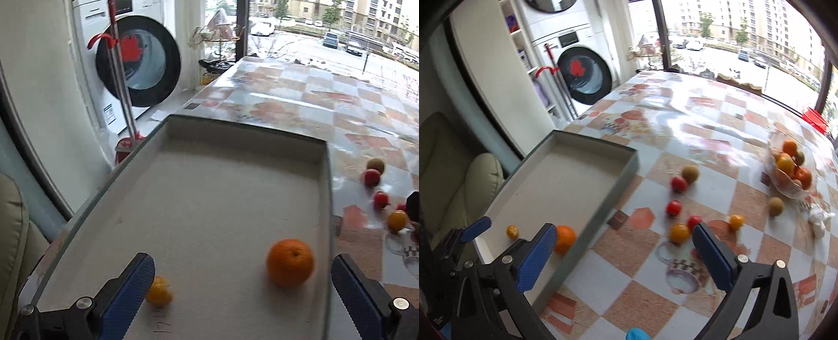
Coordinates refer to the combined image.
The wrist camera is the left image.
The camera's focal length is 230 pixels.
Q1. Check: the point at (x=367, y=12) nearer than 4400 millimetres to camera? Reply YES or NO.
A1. YES

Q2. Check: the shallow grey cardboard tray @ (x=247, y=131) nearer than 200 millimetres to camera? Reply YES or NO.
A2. NO

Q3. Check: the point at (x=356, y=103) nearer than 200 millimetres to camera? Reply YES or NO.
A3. NO

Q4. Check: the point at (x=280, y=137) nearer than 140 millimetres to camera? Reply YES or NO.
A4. NO

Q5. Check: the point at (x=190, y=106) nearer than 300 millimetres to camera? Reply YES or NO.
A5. NO

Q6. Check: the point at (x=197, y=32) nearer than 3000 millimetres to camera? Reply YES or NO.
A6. YES

